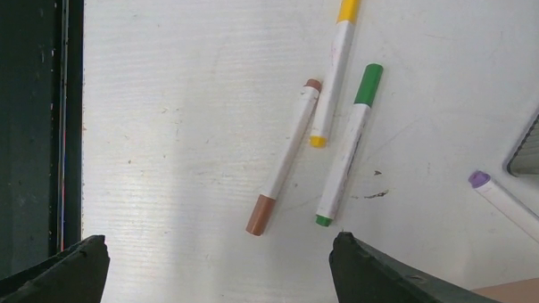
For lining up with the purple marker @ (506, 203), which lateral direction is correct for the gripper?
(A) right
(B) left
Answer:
(A)
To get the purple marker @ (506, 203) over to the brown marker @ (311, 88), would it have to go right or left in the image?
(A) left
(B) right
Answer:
(A)
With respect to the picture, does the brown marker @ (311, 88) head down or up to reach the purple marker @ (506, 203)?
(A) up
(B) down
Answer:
(B)
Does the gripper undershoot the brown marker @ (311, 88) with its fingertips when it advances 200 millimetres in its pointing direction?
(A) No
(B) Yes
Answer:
(A)
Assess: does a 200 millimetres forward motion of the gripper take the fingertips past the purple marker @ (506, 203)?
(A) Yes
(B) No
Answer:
(A)
